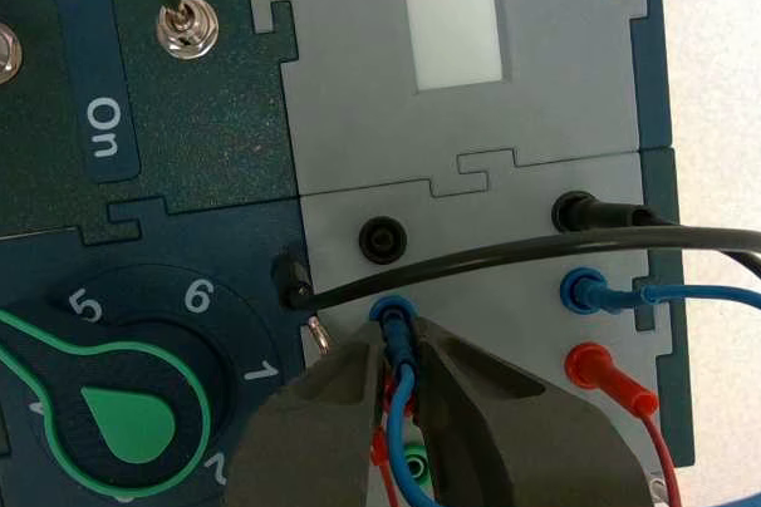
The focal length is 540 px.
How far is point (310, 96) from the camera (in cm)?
14.7
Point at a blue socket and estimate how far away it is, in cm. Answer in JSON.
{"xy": [587, 291], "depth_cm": 14.9}
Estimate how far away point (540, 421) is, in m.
0.080
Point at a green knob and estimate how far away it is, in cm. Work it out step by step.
Location: (106, 416)
Opposite edges: (70, 475), (100, 345)
Apparent size = √((100 - 70)² + (475 - 345)²) = 133 px
Actual size ≈ 3.4 cm
Distance from the camera = focal length × actual size / apparent size = 540 × 3.4 / 133 = 13.8 cm
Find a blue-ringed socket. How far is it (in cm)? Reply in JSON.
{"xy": [392, 310], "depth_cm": 15.2}
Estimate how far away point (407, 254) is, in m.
0.153
